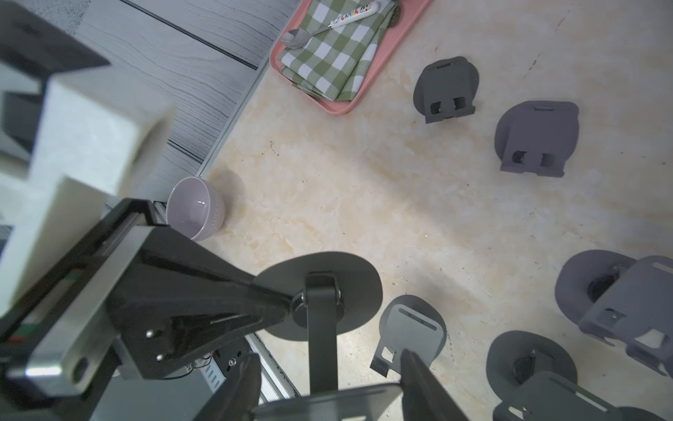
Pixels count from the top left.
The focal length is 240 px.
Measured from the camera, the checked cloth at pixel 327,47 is 40 cm away.
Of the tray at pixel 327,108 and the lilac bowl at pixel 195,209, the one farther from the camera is the lilac bowl.
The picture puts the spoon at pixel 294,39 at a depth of 42 cm.
